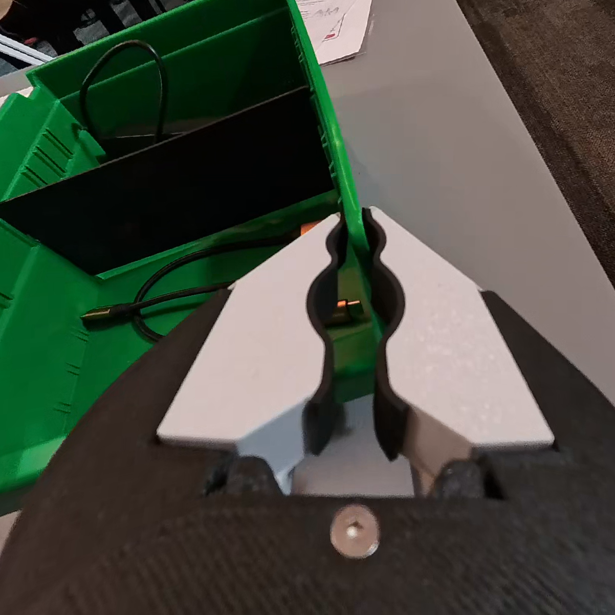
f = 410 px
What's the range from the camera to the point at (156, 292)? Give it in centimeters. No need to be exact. Approx. 28 cm.
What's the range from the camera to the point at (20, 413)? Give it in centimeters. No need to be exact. Approx. 23 cm.
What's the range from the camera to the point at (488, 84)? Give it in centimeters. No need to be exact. Approx. 27 cm.
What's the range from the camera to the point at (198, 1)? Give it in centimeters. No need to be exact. Approx. 28 cm.
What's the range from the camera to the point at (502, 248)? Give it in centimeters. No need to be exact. Approx. 21 cm.
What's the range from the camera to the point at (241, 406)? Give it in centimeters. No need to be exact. Approx. 7 cm.
